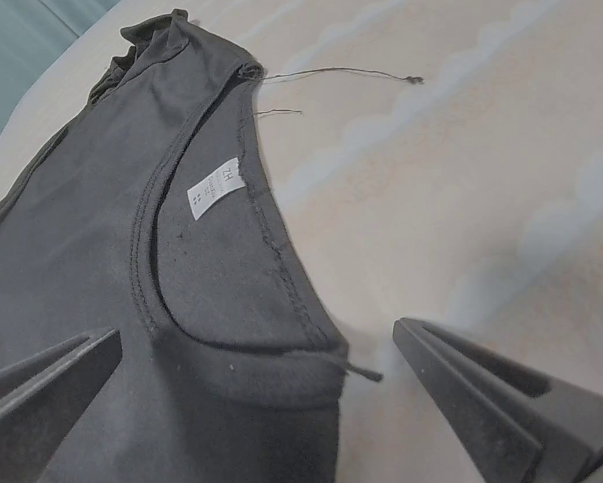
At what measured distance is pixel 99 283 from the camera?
0.465 ft

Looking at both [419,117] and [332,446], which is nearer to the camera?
[332,446]

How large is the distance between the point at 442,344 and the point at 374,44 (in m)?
0.146

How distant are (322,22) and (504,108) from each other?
0.421 feet

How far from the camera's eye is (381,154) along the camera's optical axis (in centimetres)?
11.7

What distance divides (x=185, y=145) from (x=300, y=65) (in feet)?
0.279

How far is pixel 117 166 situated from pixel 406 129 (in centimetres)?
19.2

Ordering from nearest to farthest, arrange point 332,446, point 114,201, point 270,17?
point 332,446 < point 114,201 < point 270,17

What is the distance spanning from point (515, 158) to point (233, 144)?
12.7cm

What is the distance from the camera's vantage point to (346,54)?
14.5 centimetres

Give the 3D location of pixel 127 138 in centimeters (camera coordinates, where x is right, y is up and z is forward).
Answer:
(-13.4, 7.7, 19.8)

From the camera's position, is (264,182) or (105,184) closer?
(264,182)

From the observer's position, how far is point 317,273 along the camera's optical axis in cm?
10.9

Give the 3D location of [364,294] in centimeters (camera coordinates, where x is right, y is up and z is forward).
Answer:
(2.1, -1.7, 10.1)

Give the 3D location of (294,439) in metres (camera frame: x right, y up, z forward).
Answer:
(0.000, -0.060, 0.084)

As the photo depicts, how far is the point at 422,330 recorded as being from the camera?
84mm

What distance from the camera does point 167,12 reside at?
333 millimetres

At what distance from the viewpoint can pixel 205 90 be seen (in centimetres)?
17.8

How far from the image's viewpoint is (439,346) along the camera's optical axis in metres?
0.076

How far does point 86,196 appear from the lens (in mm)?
189

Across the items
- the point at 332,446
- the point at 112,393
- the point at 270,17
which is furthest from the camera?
the point at 270,17

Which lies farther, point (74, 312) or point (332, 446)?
point (74, 312)

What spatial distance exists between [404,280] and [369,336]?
2.1 centimetres
